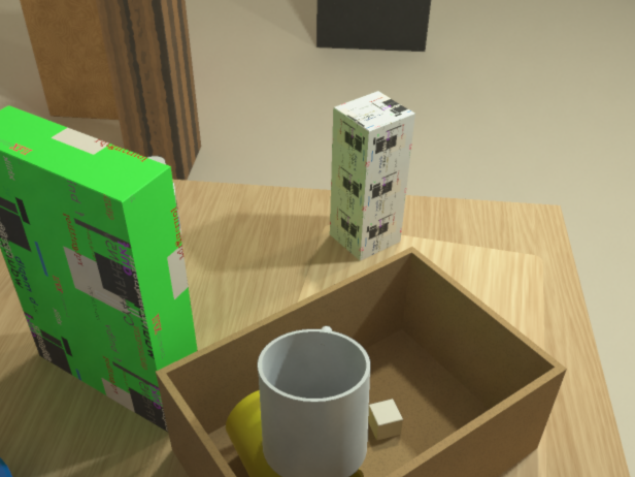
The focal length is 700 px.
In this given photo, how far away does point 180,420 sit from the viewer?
599 mm

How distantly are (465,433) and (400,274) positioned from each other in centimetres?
21.7

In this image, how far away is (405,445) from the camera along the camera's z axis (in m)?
0.697

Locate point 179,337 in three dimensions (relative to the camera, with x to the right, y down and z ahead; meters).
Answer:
(-0.130, 0.093, 0.656)

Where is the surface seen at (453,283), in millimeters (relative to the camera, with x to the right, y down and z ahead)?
(134, 45, 706)

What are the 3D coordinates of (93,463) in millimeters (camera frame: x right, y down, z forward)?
(-221, 221, 676)

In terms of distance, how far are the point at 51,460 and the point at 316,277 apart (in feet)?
1.237

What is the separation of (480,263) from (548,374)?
30.2 cm

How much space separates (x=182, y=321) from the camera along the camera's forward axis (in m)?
0.651

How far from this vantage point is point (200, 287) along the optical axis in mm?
869

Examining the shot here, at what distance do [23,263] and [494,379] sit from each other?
18.79 inches

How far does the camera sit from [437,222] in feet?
3.199

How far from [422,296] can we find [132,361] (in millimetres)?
309

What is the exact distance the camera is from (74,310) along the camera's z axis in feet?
2.173

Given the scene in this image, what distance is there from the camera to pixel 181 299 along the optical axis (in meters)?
0.637

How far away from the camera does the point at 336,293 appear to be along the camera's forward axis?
0.701 m

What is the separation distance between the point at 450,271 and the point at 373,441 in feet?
0.915

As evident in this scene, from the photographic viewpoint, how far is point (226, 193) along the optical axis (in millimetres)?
1022
